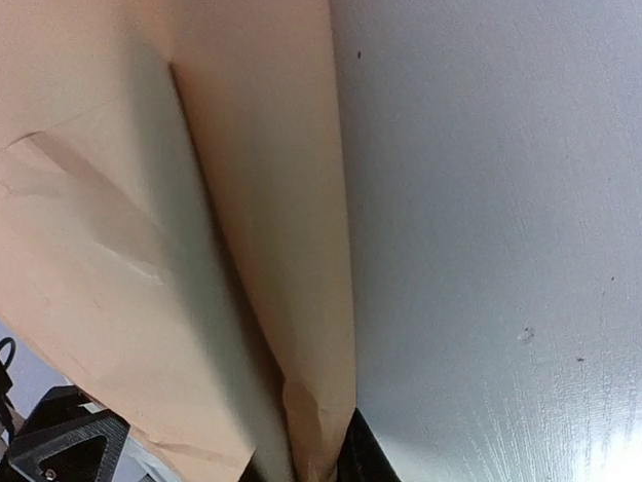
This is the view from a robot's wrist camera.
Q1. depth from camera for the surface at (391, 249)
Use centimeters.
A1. 6.6cm.

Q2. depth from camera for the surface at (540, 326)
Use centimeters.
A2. 5.5cm.

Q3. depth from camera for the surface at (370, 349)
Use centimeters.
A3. 8.0cm.

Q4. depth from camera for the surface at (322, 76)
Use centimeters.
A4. 5.7cm.

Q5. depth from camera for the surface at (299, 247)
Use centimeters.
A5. 6.7cm.

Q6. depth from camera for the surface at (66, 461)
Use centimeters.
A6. 14.2cm.

